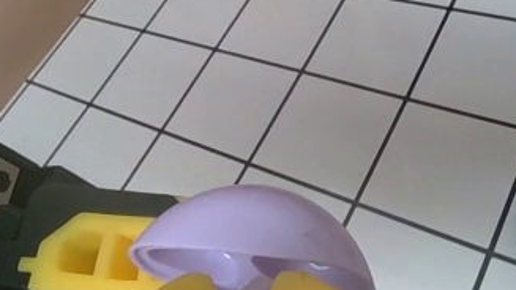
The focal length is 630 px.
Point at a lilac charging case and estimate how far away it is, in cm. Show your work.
Position in the image: (240, 234)
Edge pixels: (138, 239), (356, 244)
Apparent span = sqrt((356 - 138)^2 + (244 - 239)^2) = 218 px
True span ≈ 4.1 cm
Depth = focal length * true span / apparent span = 630 * 4.1 / 218 = 11.8 cm
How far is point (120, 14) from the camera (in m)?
0.708
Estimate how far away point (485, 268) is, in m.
0.410
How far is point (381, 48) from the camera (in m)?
0.549
